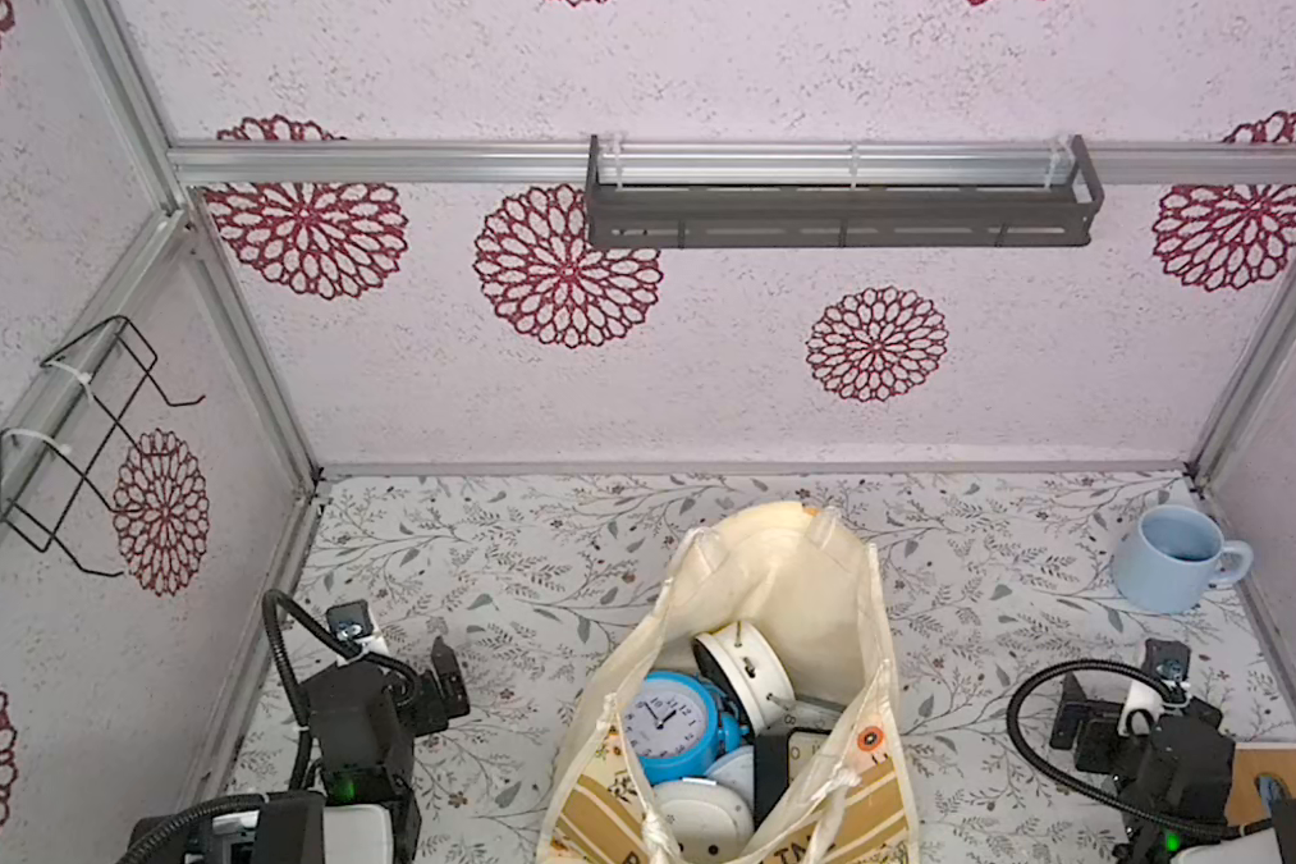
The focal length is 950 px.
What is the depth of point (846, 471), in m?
1.25
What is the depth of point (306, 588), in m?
1.11
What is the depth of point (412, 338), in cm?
112.0
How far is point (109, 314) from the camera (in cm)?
84.7
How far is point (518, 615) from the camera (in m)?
1.10
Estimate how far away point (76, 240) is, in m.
0.83
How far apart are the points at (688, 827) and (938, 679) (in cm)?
36.3
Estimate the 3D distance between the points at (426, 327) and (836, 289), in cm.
47.5
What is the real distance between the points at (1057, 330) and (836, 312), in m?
0.27
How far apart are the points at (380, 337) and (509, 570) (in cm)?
31.0
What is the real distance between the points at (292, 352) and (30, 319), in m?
0.36
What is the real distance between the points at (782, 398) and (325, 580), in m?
0.60
